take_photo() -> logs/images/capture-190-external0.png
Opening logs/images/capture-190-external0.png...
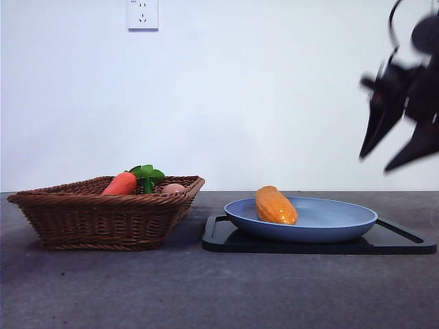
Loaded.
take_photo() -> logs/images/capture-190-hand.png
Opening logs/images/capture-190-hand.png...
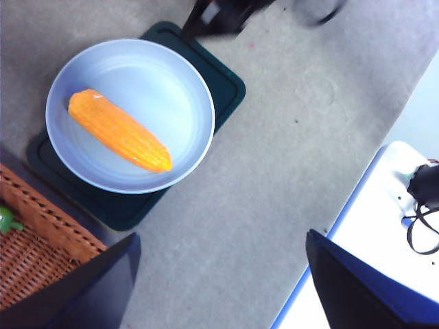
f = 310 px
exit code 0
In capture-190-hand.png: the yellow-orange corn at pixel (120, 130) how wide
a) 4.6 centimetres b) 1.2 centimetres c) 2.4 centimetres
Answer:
a
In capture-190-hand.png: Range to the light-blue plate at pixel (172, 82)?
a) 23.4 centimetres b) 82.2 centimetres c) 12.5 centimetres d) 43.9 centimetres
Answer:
d
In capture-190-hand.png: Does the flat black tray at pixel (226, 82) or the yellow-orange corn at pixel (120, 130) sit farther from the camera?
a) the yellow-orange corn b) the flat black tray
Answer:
b
